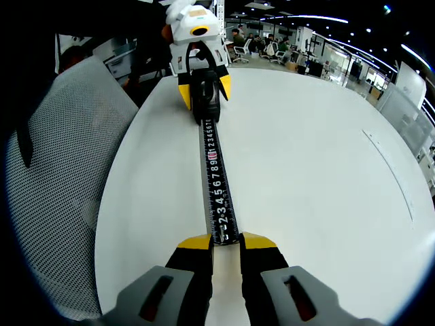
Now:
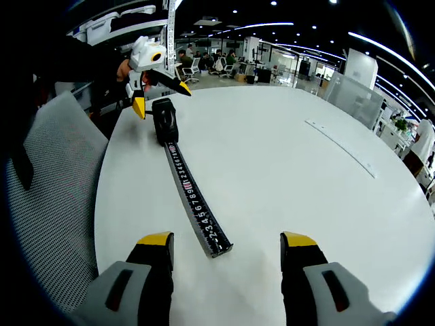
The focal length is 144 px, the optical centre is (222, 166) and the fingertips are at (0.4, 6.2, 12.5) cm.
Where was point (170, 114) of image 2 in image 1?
[213, 86]
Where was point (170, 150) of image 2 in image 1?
[205, 128]
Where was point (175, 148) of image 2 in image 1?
[211, 127]
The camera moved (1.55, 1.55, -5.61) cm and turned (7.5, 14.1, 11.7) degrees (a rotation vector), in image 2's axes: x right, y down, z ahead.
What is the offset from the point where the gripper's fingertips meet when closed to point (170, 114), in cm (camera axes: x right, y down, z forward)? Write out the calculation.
Match in image 1: (213, 86)
Lens distortion: too large to triangulate
Depth ≈ 26.4 cm
Right of the camera ≈ -10.4 cm
Down from the camera ≈ -10.6 cm
Offset = (right, down, depth) - fingertips = (-10.4, -10.6, 26.4) - (0.4, 6.2, 12.5) = (-10.8, -16.8, 13.9) cm
Between the fingers? no
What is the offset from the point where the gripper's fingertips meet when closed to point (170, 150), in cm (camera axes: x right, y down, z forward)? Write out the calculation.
Match in image 1: (205, 128)
Lens distortion: small
With the camera's turn undone = (205, 128) rotated by (-7.5, -14.1, -11.7) degrees = (162, 154)
Disparity in x = 162 - 170 = -8 px, too small to triangulate
Depth ≈ 25.4 cm
Right of the camera ≈ -9.6 cm
Down from the camera ≈ -3.1 cm
Offset = (right, down, depth) - fingertips = (-9.6, -3.1, 25.4) - (0.4, 6.2, 12.5) = (-10.0, -9.3, 12.9) cm
Between the fingers? no
